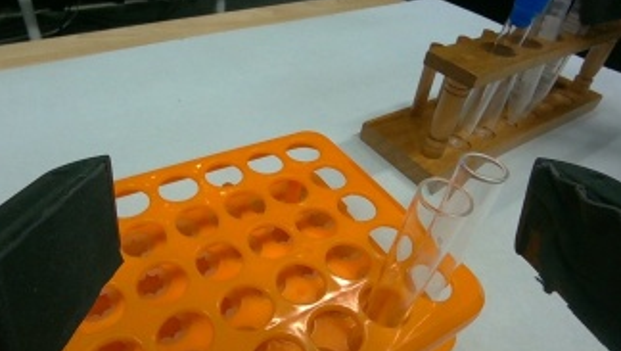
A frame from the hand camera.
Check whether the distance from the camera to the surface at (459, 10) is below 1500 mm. yes
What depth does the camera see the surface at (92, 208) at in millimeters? ~75 mm
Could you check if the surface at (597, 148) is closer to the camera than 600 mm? yes
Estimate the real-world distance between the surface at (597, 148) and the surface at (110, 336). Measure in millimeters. ~379 mm
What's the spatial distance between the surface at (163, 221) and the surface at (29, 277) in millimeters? ~111 mm
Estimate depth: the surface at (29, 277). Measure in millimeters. ~59 mm
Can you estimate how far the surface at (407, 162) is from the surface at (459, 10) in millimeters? ~402 mm
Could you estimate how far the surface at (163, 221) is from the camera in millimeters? ~168 mm
